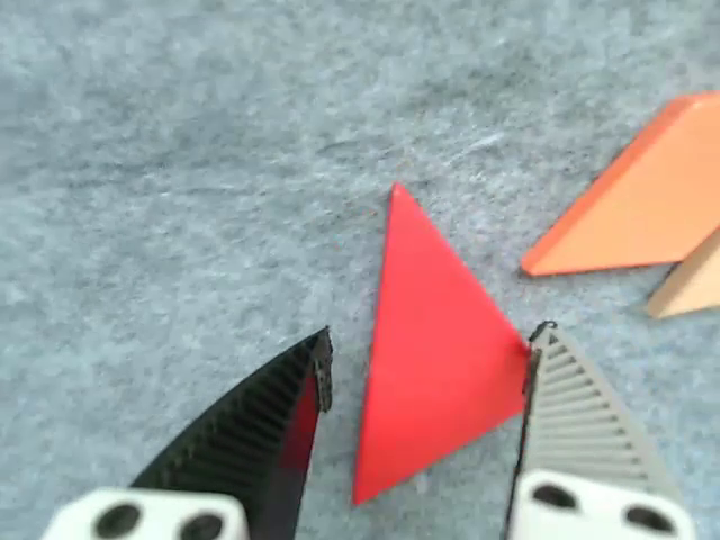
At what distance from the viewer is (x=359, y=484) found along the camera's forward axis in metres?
0.15

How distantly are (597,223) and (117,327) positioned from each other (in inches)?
4.87

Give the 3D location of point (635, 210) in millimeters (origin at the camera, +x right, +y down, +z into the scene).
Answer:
(59, -13, 110)

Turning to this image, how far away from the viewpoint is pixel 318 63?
0.351 feet

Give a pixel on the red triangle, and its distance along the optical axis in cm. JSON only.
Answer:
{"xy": [433, 350], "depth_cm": 12.6}

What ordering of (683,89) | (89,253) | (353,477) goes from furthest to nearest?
(353,477), (89,253), (683,89)

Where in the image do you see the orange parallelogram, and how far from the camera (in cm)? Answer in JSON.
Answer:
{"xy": [653, 197], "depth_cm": 10.8}

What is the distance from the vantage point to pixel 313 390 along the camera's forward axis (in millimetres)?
116

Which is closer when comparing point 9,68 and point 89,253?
point 9,68

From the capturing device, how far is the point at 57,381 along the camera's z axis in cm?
14.7

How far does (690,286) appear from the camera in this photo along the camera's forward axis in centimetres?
11.5

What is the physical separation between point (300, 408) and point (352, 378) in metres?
0.04

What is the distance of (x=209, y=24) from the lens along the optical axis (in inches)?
4.12

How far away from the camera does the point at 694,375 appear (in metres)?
0.14

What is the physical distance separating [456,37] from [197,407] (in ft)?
0.39

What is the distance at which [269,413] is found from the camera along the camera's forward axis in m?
0.10

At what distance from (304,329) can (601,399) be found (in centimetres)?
7.3

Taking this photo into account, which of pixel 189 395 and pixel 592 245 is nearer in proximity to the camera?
pixel 592 245

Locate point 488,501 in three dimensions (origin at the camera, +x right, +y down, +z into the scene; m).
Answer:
(0.039, 0.070, 0.155)
